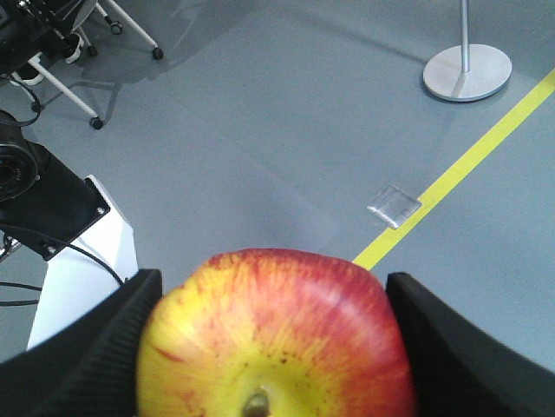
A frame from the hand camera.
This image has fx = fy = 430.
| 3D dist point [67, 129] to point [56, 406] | 2.35 metres. |
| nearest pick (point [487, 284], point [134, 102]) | Point [487, 284]. |
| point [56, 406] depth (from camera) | 0.08 metres. |
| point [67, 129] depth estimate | 2.17 metres. |
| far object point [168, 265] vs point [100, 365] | Point [168, 265]. |
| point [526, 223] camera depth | 1.20 metres. |
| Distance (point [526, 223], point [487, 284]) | 0.22 metres. |
